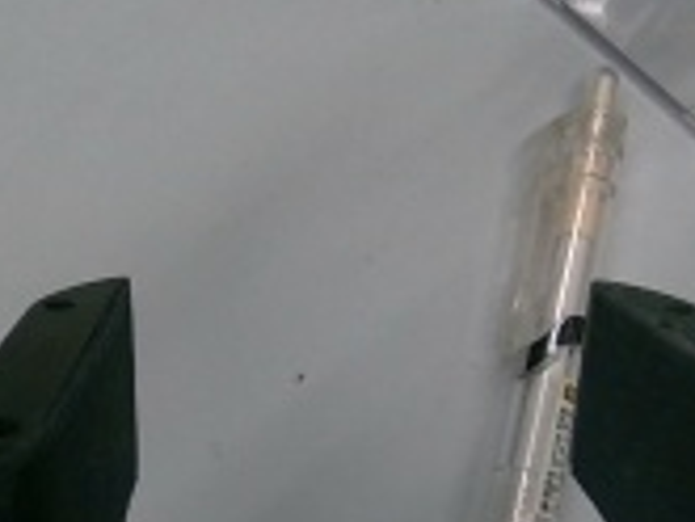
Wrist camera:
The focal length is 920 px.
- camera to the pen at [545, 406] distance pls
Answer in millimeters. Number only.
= 166
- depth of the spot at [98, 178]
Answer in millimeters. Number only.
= 185
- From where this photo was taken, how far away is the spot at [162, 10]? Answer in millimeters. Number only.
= 201
